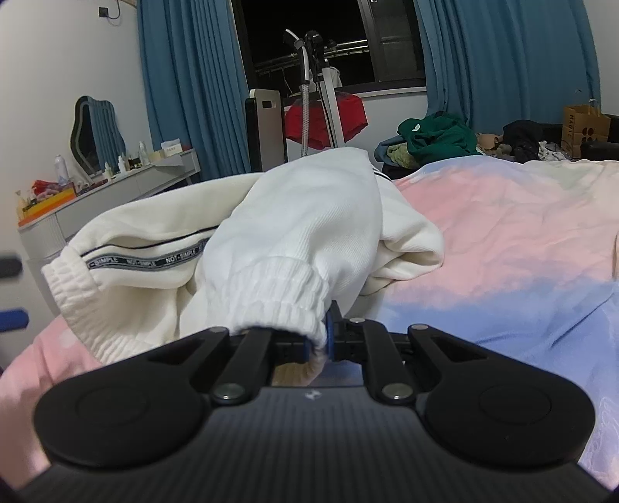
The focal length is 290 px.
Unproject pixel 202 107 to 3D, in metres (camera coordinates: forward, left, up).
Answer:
(1.737, 0.786, 0.950)

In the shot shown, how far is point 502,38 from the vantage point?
112.1 cm

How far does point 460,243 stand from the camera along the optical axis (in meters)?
0.34

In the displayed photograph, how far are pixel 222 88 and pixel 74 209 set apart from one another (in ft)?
4.04

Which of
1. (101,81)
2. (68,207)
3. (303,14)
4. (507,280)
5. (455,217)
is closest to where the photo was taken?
(507,280)

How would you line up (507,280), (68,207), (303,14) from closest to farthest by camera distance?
1. (507,280)
2. (68,207)
3. (303,14)

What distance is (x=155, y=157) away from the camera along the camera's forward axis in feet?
5.34

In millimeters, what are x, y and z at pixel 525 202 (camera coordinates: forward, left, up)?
(383, -348, 70)

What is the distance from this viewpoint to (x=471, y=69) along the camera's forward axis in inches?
50.03

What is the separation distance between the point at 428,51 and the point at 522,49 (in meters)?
0.65

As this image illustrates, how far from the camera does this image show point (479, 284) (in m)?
0.27

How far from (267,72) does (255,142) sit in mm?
1375

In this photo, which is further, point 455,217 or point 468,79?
point 468,79

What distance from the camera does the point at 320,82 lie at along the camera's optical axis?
1081 mm

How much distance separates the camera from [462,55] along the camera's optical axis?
1.24m

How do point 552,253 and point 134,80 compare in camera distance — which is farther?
point 134,80

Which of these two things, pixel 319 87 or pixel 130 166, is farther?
pixel 130 166

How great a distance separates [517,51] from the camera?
1114 millimetres

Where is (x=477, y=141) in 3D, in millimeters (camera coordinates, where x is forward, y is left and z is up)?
(1327, -884, 561)

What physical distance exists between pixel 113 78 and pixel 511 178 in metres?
2.29

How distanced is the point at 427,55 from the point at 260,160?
1.15 meters

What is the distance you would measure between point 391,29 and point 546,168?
5.058 ft

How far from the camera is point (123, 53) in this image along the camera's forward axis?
1.44m
